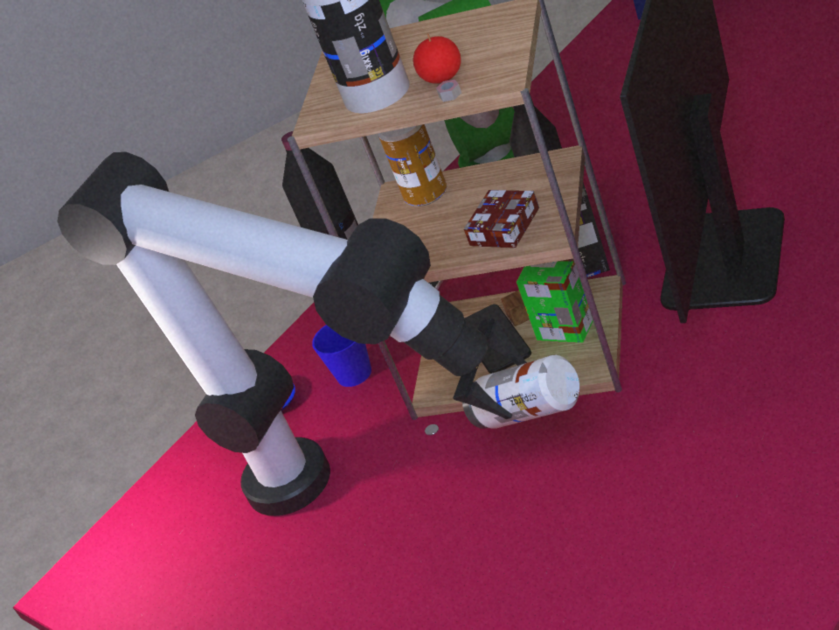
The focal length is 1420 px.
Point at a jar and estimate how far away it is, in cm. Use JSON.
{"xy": [527, 392], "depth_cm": 165.9}
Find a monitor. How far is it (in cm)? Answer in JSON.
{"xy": [694, 164], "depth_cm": 197.5}
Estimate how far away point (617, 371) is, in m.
2.02
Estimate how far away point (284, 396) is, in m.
1.97
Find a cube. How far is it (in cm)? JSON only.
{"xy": [515, 308], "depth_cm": 213.5}
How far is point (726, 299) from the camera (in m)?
2.06
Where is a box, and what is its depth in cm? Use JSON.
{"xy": [555, 301], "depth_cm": 204.0}
